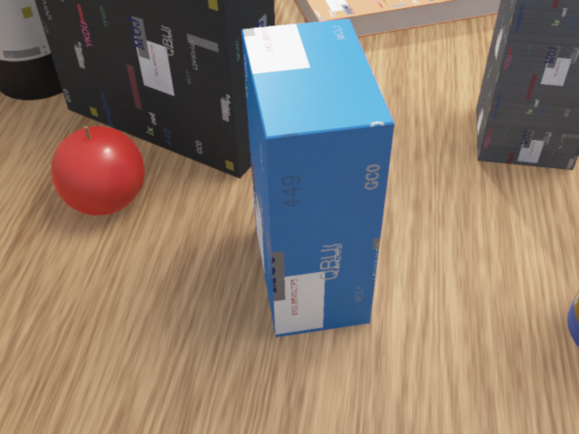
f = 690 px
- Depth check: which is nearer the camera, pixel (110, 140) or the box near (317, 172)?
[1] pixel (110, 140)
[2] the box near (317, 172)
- 2
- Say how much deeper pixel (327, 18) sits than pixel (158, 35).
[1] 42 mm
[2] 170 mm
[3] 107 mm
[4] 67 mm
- 2
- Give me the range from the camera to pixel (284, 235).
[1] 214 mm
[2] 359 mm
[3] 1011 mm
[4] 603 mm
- 2
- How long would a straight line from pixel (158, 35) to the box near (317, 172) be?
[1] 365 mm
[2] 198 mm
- 2
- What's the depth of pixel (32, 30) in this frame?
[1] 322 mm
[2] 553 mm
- 2
